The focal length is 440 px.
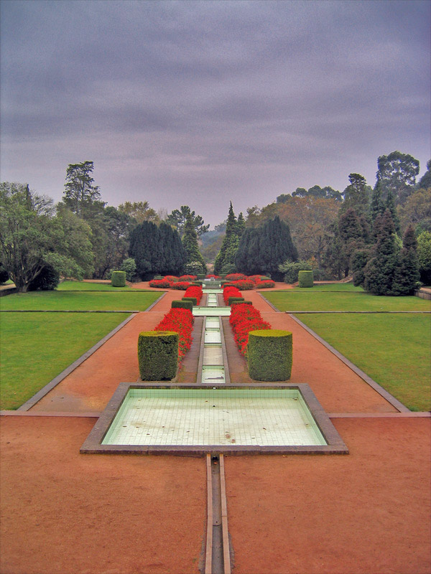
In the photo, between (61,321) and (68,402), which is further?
(61,321)

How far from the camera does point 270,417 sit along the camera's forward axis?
7953 millimetres

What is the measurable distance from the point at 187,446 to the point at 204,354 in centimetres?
609

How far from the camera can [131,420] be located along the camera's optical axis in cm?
775

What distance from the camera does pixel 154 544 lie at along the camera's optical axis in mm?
4613

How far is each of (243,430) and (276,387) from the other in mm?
1761

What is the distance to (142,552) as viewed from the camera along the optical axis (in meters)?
4.50

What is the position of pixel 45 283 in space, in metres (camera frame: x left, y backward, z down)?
(11.64, -29.83, -0.22)

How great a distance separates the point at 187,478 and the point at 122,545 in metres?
1.45

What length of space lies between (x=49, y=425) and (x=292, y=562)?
4962mm

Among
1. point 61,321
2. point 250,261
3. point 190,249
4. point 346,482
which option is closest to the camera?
point 346,482

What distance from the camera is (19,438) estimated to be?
7176 millimetres

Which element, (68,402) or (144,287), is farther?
(144,287)

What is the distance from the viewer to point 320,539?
185 inches

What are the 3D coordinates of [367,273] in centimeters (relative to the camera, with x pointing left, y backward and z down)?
(-981, -2811, -86)

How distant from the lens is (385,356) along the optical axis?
1217 cm

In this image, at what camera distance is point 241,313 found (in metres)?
15.5

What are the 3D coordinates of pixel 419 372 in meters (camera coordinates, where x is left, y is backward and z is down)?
(-5.05, -10.76, 2.10)

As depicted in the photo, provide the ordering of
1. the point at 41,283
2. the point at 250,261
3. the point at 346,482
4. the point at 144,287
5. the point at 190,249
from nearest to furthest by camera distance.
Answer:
the point at 346,482 → the point at 41,283 → the point at 144,287 → the point at 250,261 → the point at 190,249

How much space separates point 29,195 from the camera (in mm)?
28031

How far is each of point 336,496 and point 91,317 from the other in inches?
599

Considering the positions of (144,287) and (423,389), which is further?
(144,287)

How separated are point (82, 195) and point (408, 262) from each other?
38811 millimetres
